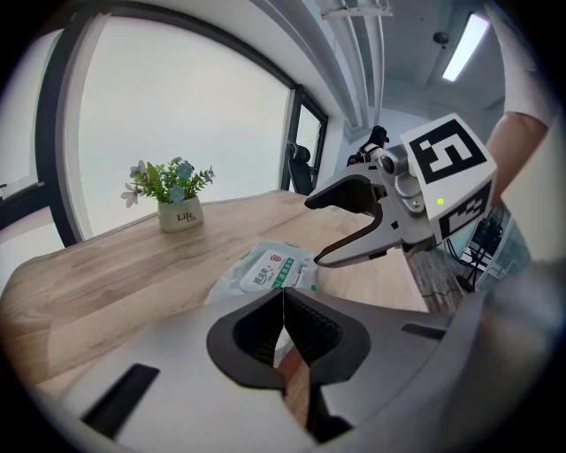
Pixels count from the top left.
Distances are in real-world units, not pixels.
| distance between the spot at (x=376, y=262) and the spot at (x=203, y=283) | 38.5 centimetres |
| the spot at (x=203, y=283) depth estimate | 18.7 centimetres |
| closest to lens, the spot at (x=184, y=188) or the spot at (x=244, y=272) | the spot at (x=244, y=272) |
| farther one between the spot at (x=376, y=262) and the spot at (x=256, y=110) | the spot at (x=256, y=110) |
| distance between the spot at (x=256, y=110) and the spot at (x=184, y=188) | 100.2 centimetres |
